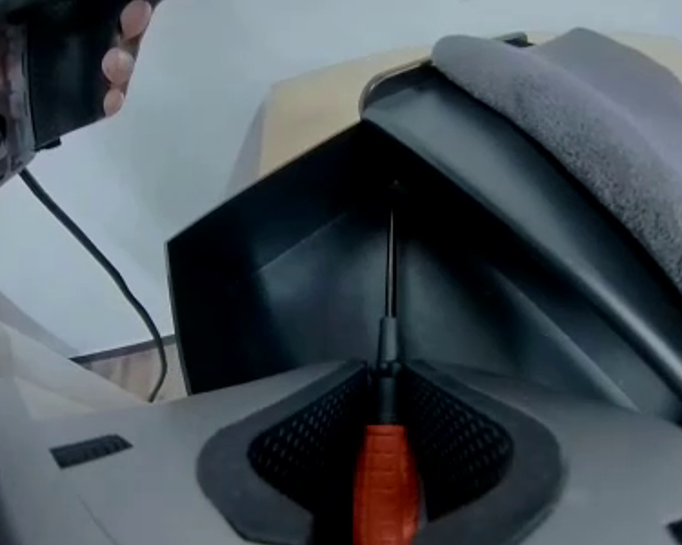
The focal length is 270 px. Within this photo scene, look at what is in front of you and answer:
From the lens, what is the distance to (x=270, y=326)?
160 mm

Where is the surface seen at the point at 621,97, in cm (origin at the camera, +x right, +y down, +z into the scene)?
(12.6, -7.6, 6.8)

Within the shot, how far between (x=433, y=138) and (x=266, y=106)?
39.8 cm

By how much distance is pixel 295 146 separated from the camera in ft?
0.888

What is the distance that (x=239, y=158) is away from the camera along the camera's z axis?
47.8 cm

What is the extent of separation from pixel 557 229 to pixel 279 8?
433mm

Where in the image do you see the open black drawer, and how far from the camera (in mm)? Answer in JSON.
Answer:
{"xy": [288, 244], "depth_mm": 169}

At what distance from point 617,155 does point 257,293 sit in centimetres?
18.9

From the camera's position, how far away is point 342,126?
266 mm

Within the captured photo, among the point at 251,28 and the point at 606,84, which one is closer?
the point at 606,84

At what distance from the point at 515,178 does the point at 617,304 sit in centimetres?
6.0

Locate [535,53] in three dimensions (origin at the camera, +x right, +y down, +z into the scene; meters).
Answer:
(0.106, -0.121, 0.098)

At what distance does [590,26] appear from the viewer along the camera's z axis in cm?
26.5

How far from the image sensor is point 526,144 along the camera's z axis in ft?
0.298

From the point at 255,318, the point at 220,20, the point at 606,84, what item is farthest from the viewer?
the point at 220,20

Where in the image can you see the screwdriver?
(384, 495)

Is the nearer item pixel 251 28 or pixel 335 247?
pixel 335 247

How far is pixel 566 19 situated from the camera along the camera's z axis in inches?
10.42

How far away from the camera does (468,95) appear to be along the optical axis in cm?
11.0
